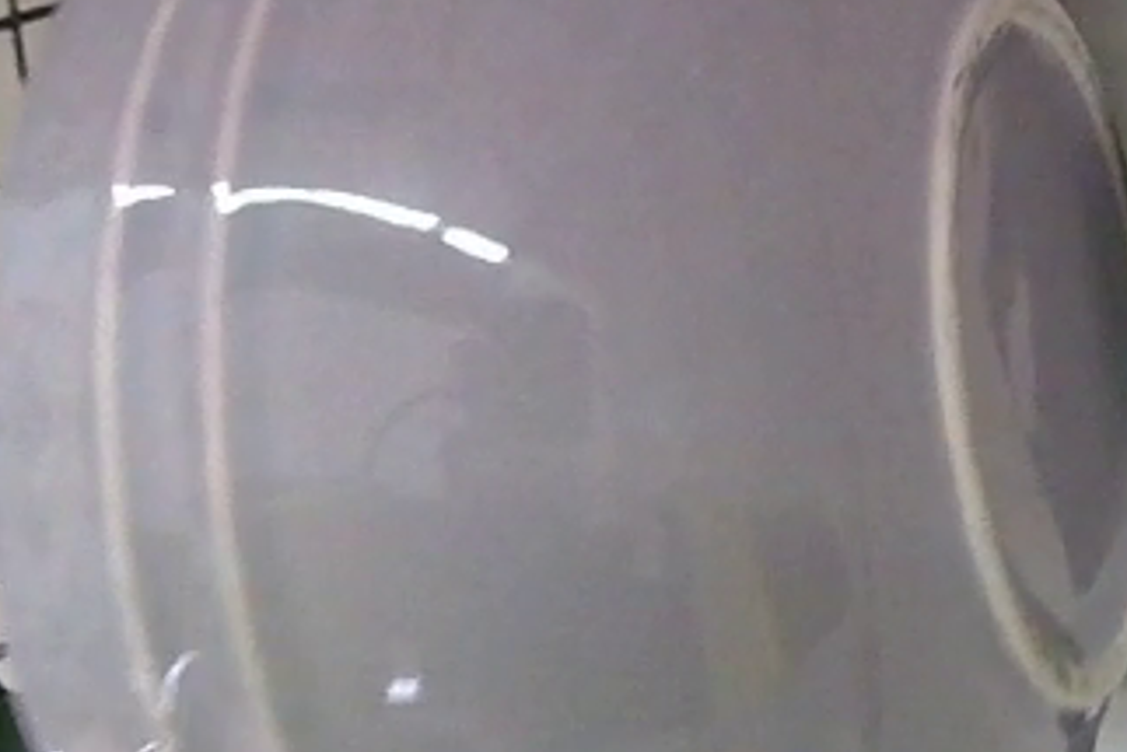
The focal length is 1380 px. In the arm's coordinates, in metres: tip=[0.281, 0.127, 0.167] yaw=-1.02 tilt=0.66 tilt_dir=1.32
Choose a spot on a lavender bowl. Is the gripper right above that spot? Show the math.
Lavender bowl: pixel (565, 407)
Spot straight below the gripper: (658, 673)
Gap right in the image ~ -0.005 m
Gap up in the image ~ 0.020 m
Image right, in the arm's axes = (cos(yaw), sin(yaw)) = (cos(-1.02), sin(-1.02)) = (0.523, -0.852)
Image up, in the arm's axes = (-sin(yaw), cos(yaw)) = (0.852, 0.523)
Move = gap right * image right + gap up * image up = -0.005 * (0.523, -0.852) + 0.020 * (0.852, 0.523) = (0.014, 0.015) m
Goal = tip + move = (0.281, 0.127) + (0.014, 0.015) = (0.295, 0.142) m
Distance to move = sqrt(0.014**2 + 0.015**2) = 0.021 m
Lined up (within 0.02 m)? 0.021 >= 0.02, so no
